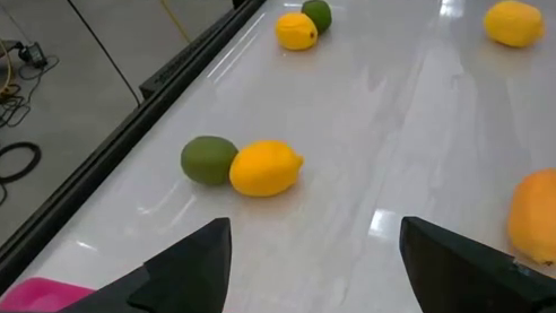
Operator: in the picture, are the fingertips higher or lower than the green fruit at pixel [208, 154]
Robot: lower
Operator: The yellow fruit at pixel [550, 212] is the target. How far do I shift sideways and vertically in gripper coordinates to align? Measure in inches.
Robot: right: 7.1in, then down: 2.3in
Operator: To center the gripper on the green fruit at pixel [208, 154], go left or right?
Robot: left
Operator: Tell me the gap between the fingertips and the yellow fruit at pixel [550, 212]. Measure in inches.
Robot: 9.2in
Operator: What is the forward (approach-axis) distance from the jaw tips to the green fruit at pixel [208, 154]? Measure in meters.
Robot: 0.249m
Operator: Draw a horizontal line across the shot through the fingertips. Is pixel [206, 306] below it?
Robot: yes
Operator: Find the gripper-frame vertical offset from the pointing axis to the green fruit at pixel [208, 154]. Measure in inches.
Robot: down: 1.9in
